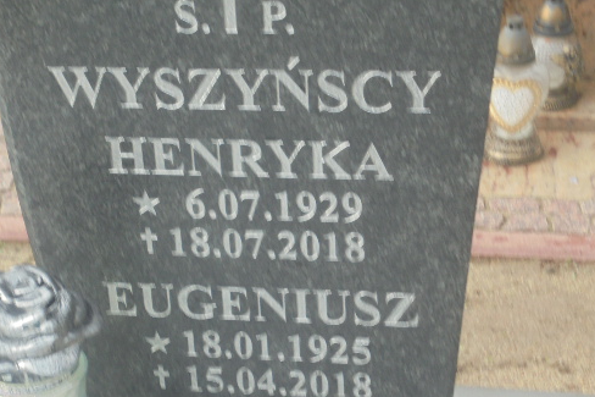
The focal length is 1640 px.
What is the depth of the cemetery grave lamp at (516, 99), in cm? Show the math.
Opposite edges: (521, 16), (511, 165)
Physical span ~ 24.7 cm
Span in pixels = sqrt((521 - 511)**2 + (165 - 16)**2) = 149 px
Distance from the camera = focal length * physical span / span in pixels = 1640 * 24.7 / 149 = 271.9 cm
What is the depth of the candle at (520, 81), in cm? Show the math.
Opposite edges: (520, 16), (509, 165)
Physical span ~ 24.8 cm
Span in pixels = sqrt((520 - 509)**2 + (165 - 16)**2) = 149 px
Distance from the camera = focal length * physical span / span in pixels = 1640 * 24.8 / 149 = 273.0 cm
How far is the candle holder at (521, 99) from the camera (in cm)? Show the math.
Opposite edges: (522, 17), (511, 165)
Physical span ~ 24.5 cm
Span in pixels = sqrt((522 - 511)**2 + (165 - 17)**2) = 148 px
Distance from the camera = focal length * physical span / span in pixels = 1640 * 24.5 / 148 = 271.5 cm
